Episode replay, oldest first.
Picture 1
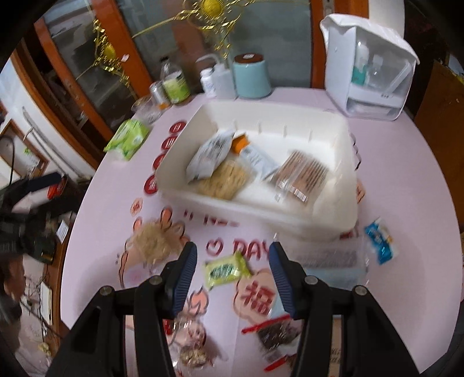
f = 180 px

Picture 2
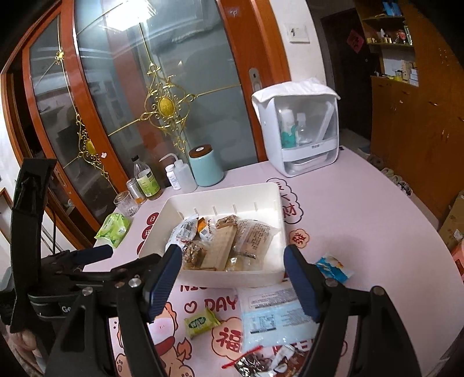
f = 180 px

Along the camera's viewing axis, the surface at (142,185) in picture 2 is 634 millimetres out.
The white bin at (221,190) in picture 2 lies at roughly 461 millimetres from the camera.
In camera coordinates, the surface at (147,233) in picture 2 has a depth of 531 millimetres.
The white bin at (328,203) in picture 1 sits 282 millimetres from the camera.
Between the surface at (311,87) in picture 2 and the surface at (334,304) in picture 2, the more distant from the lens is the surface at (311,87) in picture 2.
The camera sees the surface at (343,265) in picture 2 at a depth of 276 millimetres.
